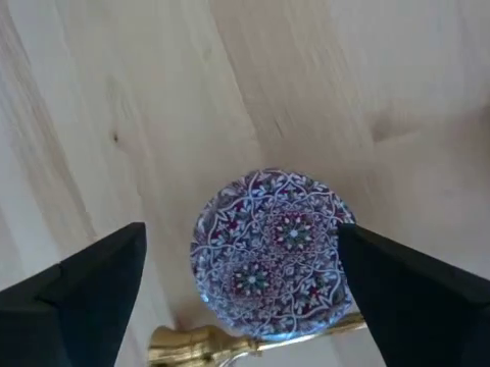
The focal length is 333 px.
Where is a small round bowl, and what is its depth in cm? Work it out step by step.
Position in the image: (277, 251)
Endpoints: (272, 169), (272, 339)
Size in the image = 339 − 169 = 170 px
Real size ≈ 6.2 cm
Distance from the camera = focal length × real size ÷ size in the image = 333 × 6.2 ÷ 170 = 12.1 cm
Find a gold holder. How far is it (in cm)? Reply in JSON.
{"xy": [227, 342], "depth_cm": 14.2}
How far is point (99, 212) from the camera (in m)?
0.168
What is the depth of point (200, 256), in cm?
12.1
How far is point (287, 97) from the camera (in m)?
0.147
